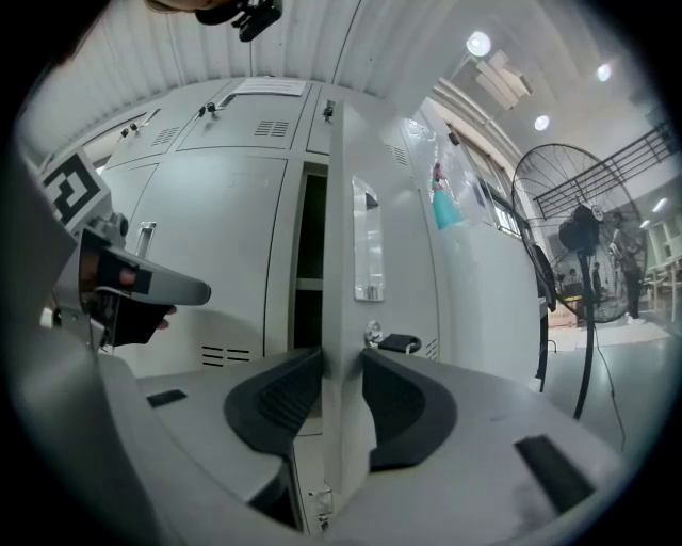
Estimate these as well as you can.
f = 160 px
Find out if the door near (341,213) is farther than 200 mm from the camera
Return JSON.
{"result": false}

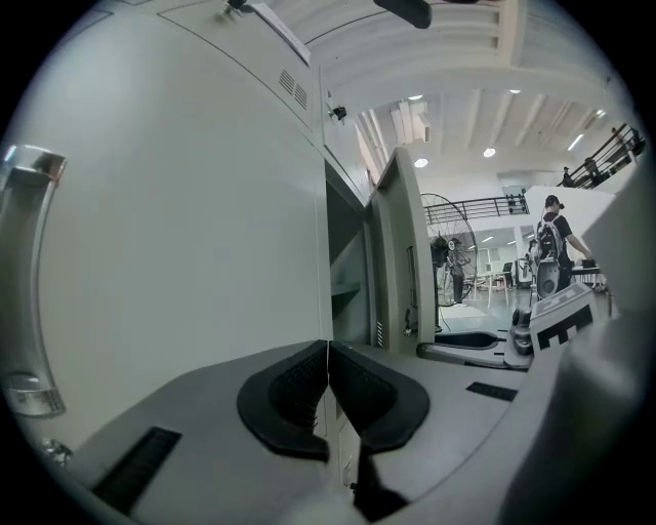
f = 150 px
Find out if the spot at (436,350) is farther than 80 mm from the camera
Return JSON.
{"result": true}

